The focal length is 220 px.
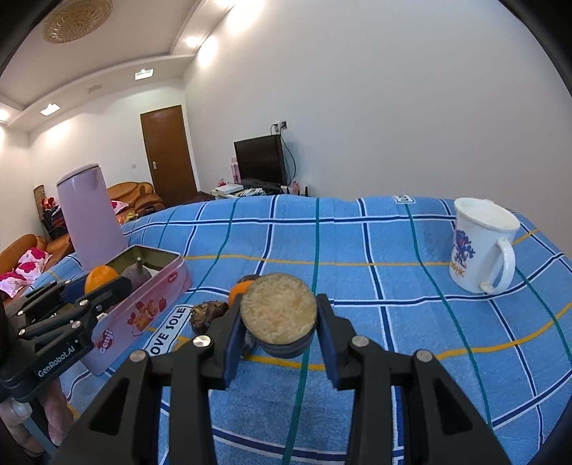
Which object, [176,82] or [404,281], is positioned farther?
[176,82]

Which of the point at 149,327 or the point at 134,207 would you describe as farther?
the point at 134,207

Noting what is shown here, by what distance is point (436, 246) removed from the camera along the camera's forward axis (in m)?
0.27

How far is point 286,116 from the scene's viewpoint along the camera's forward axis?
5.334 ft

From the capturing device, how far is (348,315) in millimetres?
207

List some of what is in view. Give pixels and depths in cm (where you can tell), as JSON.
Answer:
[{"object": "dark water chestnut", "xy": [278, 313]}, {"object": "blue checked cloth", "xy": [358, 250], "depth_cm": 30.8}, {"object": "white mug", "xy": [481, 245]}]

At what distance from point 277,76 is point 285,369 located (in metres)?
2.05

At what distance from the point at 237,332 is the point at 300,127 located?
1771 mm

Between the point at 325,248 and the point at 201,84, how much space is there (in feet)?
12.32

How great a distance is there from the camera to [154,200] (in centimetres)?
308.1

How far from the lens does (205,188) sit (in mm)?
4015

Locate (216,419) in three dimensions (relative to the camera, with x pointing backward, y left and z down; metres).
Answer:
(-0.122, 0.047, 0.132)

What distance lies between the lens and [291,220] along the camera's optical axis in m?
0.36

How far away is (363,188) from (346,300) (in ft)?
4.22

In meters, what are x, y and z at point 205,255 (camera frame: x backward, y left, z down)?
(-0.352, 0.124, 0.018)

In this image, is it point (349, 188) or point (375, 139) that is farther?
point (349, 188)

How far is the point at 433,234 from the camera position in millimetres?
275

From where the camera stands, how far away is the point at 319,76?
3.896 feet
